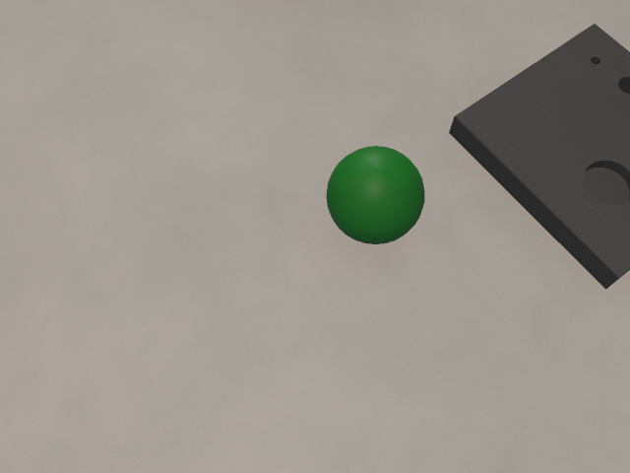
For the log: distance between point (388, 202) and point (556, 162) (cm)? ~9cm
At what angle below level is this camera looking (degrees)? ~65 degrees
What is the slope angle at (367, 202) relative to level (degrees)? ~38 degrees
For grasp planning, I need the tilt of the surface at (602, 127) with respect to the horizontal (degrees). ~0 degrees
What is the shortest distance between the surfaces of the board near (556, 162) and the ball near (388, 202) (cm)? ~4cm
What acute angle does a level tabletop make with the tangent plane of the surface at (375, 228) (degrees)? ~69 degrees
